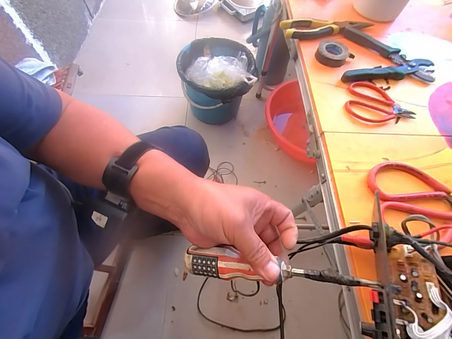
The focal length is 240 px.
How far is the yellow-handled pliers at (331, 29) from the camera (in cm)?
47.1
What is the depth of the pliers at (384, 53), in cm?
42.9
